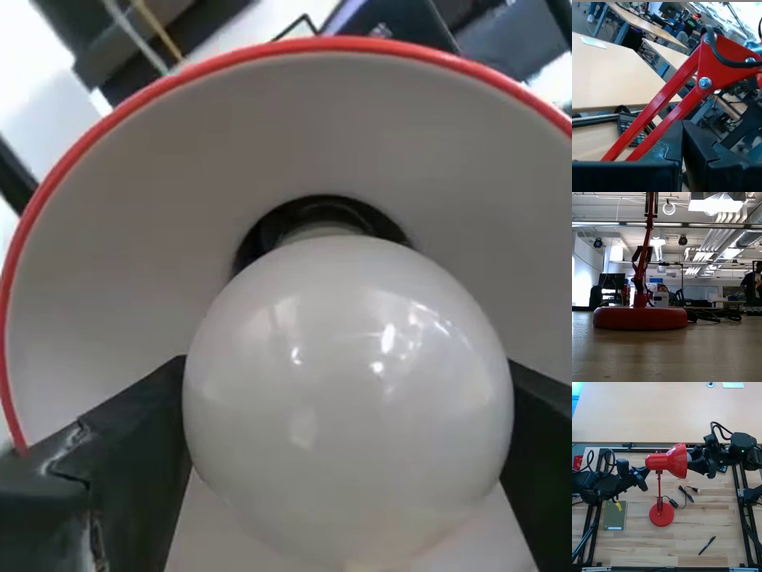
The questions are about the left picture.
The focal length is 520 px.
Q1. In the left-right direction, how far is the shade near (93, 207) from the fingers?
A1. left: 5.4cm

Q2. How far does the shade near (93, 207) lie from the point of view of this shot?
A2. ~11.1cm

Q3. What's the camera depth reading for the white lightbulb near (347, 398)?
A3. ~7.9cm

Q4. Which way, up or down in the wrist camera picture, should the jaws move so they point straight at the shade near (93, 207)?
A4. up

